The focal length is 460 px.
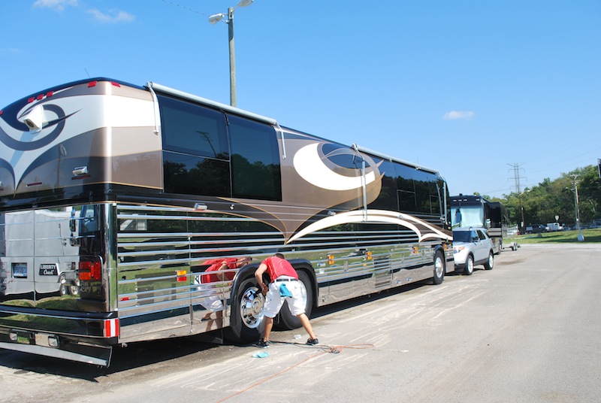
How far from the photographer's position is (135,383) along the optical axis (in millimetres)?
5371

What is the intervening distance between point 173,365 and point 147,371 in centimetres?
35

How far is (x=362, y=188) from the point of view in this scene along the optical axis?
10570mm

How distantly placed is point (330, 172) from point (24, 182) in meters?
5.52

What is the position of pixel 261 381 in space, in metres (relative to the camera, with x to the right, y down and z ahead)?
(-0.44, 2.05, 5.20)

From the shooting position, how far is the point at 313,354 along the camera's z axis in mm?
6297

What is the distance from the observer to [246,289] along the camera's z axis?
22.7 feet

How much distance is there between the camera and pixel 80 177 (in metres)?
5.25

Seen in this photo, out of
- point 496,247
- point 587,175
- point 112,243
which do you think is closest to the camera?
point 112,243

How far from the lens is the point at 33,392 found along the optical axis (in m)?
5.12

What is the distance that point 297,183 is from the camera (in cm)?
830

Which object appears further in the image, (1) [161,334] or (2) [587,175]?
(2) [587,175]

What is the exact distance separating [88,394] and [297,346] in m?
2.89

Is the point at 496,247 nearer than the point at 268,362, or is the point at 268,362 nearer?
the point at 268,362

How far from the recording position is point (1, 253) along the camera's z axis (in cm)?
619

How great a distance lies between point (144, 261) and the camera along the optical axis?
5.38m

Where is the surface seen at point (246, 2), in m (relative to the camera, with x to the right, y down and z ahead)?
(-1.32, -4.88, 11.20)

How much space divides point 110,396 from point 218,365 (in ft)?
4.89

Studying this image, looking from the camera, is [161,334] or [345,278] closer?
[161,334]

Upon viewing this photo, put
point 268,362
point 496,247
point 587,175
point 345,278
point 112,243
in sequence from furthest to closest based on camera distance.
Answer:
point 587,175 > point 496,247 > point 345,278 > point 268,362 > point 112,243

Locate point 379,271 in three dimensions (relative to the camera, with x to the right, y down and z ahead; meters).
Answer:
(1.90, 1.68, 11.03)

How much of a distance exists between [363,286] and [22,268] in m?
6.76

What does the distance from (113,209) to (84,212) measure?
1.23ft
